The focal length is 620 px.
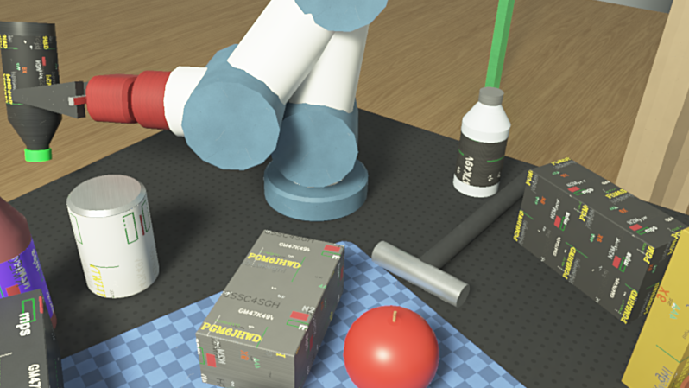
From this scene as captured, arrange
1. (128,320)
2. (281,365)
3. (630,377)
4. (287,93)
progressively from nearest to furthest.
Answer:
(281,365) → (630,377) → (128,320) → (287,93)

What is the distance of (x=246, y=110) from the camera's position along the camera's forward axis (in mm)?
638

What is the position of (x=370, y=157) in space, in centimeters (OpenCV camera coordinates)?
(3.9, -5.3, 91.1)

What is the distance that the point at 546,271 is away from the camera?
0.703 metres

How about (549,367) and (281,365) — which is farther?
(549,367)

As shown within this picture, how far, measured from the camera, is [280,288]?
0.573 meters

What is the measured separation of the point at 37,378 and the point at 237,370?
155mm

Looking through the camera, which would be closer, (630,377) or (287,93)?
(630,377)

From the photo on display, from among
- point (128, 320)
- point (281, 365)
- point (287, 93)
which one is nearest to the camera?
point (281, 365)

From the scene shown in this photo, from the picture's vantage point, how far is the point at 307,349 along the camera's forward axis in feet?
1.798

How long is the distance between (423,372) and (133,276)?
0.313 meters

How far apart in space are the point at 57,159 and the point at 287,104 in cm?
185.8

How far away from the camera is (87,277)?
0.639 meters

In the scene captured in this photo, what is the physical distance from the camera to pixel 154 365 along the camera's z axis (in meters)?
0.572

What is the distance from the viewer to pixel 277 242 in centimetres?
63.0

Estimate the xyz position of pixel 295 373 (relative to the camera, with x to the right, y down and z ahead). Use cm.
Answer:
(-4.1, 15.0, 52.0)

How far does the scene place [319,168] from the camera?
2.422ft

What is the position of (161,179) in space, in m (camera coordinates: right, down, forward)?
(-0.248, -0.020, 0.843)

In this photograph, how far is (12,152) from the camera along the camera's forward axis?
234.2 centimetres

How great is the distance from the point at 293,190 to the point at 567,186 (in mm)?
318

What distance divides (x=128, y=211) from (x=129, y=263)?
2.40 inches

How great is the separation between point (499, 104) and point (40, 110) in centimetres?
55.6
